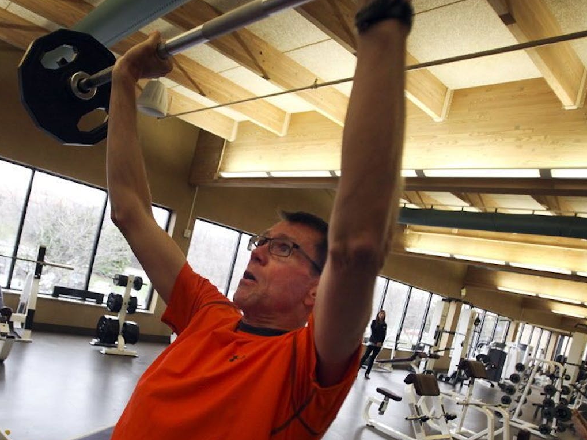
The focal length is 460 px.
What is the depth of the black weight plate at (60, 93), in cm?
113.4
